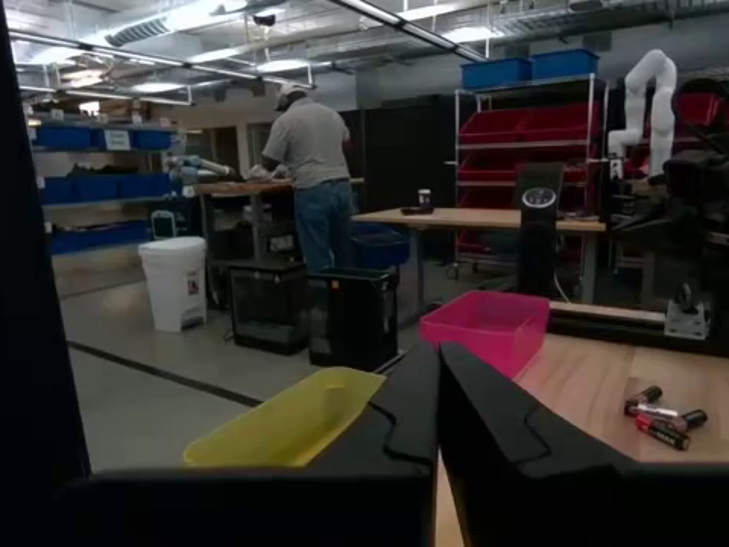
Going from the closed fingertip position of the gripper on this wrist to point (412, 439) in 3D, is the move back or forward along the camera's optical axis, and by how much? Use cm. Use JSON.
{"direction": "back", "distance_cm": 4.6}

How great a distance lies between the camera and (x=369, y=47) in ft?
16.849

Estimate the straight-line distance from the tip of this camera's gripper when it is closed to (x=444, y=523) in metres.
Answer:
0.304

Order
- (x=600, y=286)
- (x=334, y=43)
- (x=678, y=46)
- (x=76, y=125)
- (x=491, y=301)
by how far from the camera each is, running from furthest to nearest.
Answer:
1. (x=334, y=43)
2. (x=76, y=125)
3. (x=678, y=46)
4. (x=600, y=286)
5. (x=491, y=301)

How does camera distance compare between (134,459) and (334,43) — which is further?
(334,43)

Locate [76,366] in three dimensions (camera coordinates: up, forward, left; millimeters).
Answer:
(-543, 2947, 1666)

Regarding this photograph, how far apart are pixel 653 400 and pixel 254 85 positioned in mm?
5679

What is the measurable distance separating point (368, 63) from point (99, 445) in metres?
4.587

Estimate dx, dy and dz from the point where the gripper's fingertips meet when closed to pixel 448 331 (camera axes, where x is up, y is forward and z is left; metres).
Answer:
(-0.052, 0.493, -0.087)

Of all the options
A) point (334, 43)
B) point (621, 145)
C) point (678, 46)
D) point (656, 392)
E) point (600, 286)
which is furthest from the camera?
point (334, 43)

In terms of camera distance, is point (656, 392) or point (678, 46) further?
point (678, 46)

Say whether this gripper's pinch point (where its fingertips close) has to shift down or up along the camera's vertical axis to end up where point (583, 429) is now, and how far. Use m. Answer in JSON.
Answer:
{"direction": "down", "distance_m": 0.135}

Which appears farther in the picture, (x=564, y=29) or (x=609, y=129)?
(x=564, y=29)

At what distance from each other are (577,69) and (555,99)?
0.986 ft

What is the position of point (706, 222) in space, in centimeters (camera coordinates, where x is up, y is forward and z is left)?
(5.4, 49.8, -36.5)

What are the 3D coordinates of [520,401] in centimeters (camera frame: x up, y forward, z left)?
(-1.9, 7.3, -2.4)

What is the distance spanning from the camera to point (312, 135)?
2851mm

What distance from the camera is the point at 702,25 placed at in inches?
165.55

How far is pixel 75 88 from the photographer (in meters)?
5.418

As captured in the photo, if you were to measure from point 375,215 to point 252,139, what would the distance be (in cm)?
275.7

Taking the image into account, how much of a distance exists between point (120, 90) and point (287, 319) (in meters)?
4.096

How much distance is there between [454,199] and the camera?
4.377m

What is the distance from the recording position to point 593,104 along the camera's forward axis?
3.441 m

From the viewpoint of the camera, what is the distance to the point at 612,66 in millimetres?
4536

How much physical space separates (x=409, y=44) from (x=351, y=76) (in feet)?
2.404

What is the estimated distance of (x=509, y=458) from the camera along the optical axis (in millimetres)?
60

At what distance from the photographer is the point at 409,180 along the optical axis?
4426 mm
